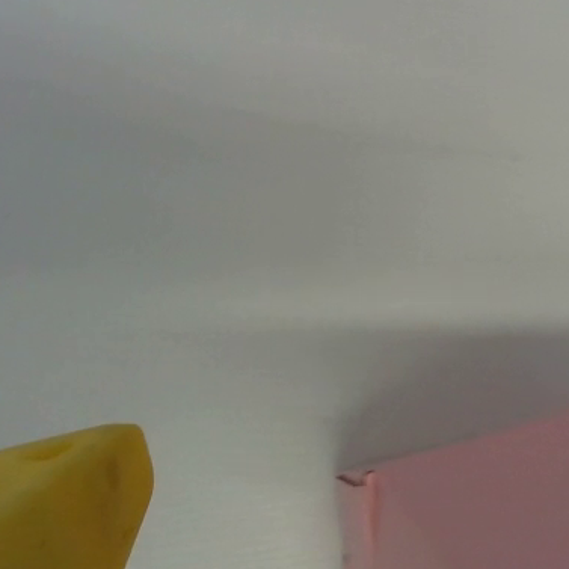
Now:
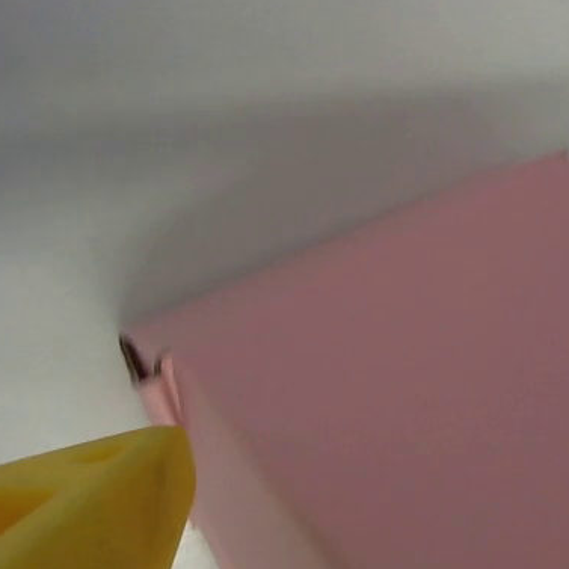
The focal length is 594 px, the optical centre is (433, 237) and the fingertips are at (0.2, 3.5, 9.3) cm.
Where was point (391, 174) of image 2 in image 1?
[514, 396]
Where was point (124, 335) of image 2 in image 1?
[339, 474]
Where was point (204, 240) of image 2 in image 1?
[391, 422]
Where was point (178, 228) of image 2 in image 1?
[377, 411]
